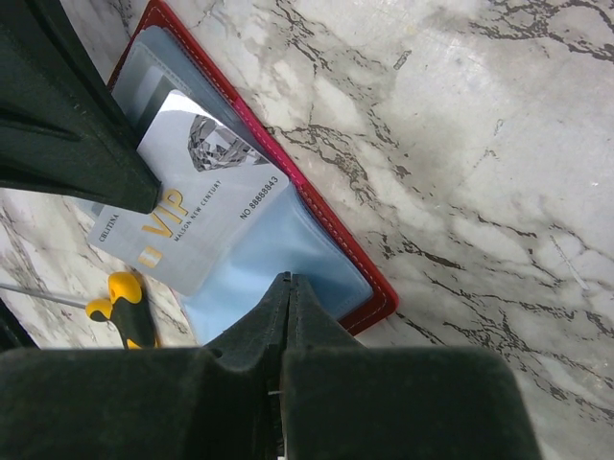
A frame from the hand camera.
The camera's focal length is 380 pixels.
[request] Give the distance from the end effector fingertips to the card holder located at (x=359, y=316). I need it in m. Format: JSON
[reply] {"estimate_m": 0.028}
